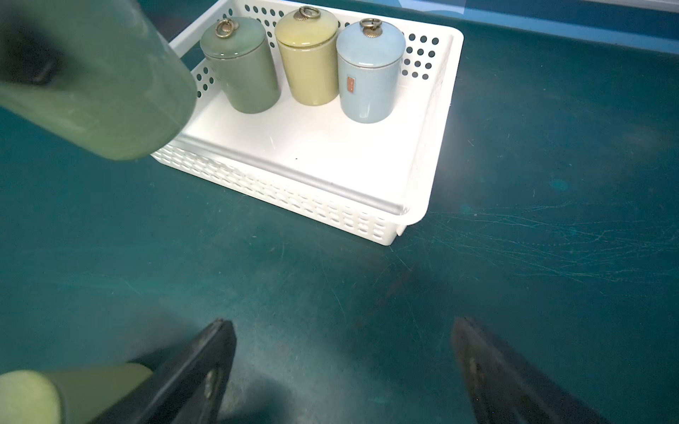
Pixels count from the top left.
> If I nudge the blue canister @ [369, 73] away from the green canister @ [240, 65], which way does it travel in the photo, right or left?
right
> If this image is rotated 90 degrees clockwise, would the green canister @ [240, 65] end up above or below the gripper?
above
